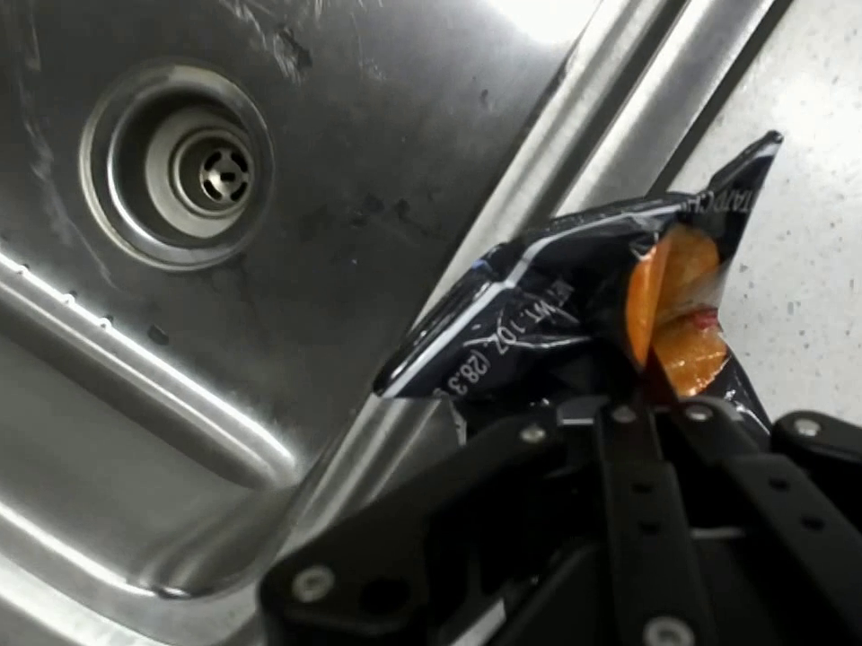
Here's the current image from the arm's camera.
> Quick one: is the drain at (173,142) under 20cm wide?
yes
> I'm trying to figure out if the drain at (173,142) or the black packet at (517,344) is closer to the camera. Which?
the black packet
